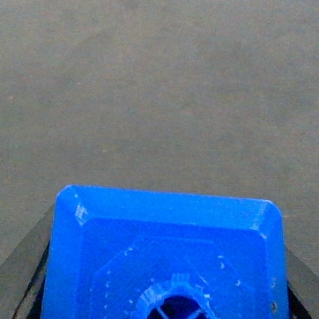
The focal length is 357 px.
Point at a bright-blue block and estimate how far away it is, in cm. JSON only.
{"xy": [170, 245], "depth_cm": 6.6}
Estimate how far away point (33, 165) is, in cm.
41.8
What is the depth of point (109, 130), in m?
0.455
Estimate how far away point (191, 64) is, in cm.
56.4
